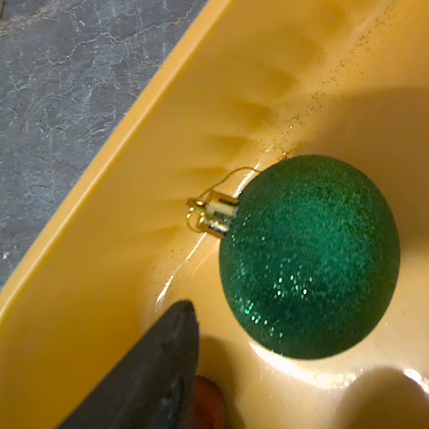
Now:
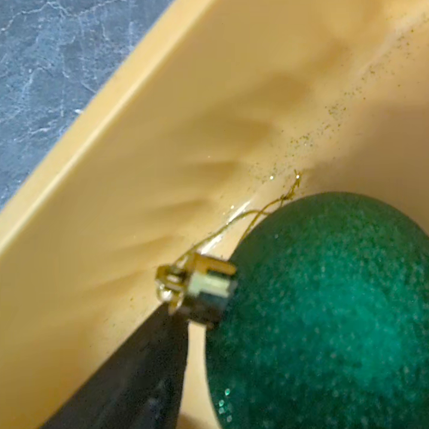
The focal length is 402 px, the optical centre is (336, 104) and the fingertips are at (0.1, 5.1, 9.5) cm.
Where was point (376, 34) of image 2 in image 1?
[342, 36]
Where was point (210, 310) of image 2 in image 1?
[222, 224]
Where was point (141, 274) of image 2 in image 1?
[179, 229]
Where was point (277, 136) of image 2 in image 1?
[275, 117]
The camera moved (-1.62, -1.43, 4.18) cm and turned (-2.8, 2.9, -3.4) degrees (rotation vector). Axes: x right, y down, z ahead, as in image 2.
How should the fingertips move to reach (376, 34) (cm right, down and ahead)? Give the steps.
Match in image 1: (342, 36)
Lens distortion: small
Without the rotation = (342, 36) rotated by (2.8, -2.9, 3.4) degrees = (326, 15)
Shift in x = 326 − 376 = -50 px
Pixels from centre = 326 − 336 = -10 px
Depth = (focal length × move right − pixels from centre × move ahead) ÷ shift = (402 × (-1.62) − (-10) × 4.18) ÷ (-50) = (-651.24 − (-41.8)) ÷ (-50) = -609.44 ÷ (-50) = 12.2 cm
Right of the camera = (x − centre x) × depth ÷ focal length = (376 − 336) × 12.2 ÷ 402 = 1.2 cm
Down from the camera = (y − centre y) × depth ÷ focal length = (34 − 104) × 12.2 ÷ 402 = -2.1 cm
Offset = (right, down, depth) − fingertips = (1.2, -2.1, 12.2) − (0.1, 5.1, 9.5) = (1.1, -7.2, 2.7) cm
If I closed now, would that point be between the fingertips? no
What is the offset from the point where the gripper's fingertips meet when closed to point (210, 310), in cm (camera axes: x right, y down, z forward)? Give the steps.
Match in image 1: (222, 224)
Lens distortion: small
Without the rotation = (222, 224) rotated by (2.8, -2.9, 3.4) degrees = (195, 197)
Shift in y = 197 − 310 = -113 px
Pixels from centre = 197 − 104 = 93 px
Depth = (focal length × move down − pixels from centre × move ahead) ÷ shift = (402 × (-1.43) − 93 × 4.18) ÷ (-113) = (-574.86 − 388.74) ÷ (-113) = -963.6 ÷ (-113) = 8.5 cm
Right of the camera ≈ -2.7 cm
Down from the camera ≈ 4.1 cm
Offset = (right, down, depth) − fingertips = (-2.7, 4.1, 8.5) − (0.1, 5.1, 9.5) = (-2.8, -1.0, -1.0) cm
If I closed now, would that point be between the fingertips? maybe
